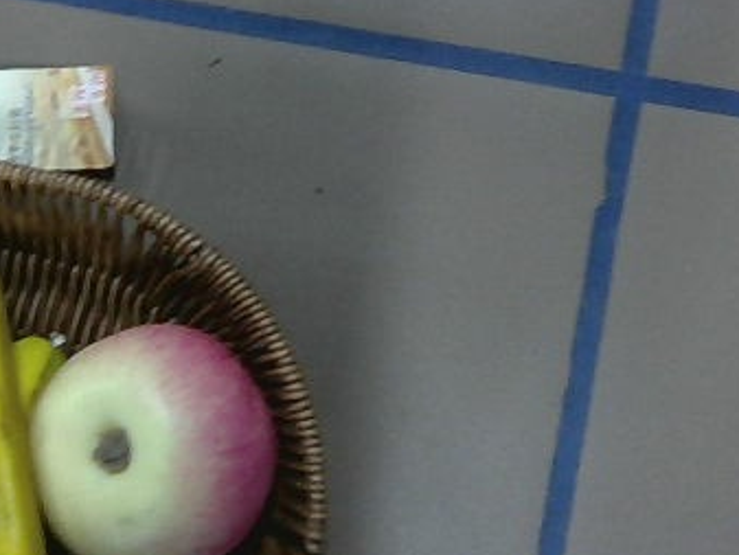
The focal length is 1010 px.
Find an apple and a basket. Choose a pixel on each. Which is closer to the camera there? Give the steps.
Apple: pixel (152, 439), depth ~ 31.0 cm
Basket: pixel (95, 264), depth ~ 38.4 cm
Comparison: 31.0 < 38.4
Closer to the camera: apple
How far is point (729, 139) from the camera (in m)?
0.376
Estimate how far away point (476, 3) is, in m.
0.387
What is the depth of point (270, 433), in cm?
34.2
